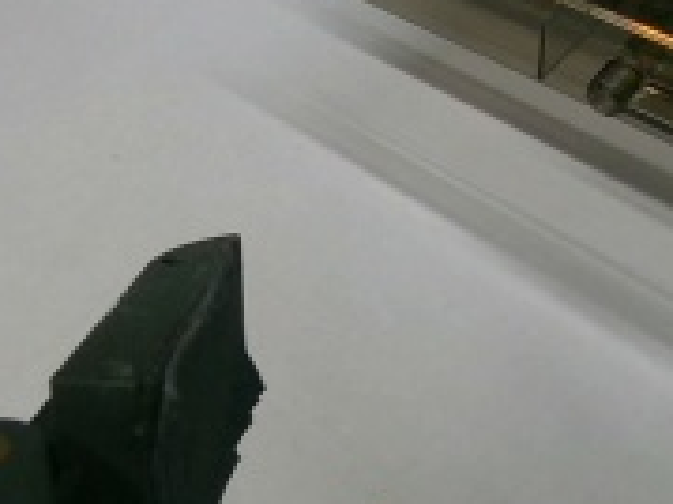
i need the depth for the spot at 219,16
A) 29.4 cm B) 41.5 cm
A
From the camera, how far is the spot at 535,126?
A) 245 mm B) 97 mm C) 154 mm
A
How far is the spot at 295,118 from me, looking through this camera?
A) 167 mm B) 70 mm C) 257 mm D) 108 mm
C
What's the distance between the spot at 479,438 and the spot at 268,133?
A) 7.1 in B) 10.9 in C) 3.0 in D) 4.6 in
D
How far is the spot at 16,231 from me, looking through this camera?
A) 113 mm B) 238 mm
B
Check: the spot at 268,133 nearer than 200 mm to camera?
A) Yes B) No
B
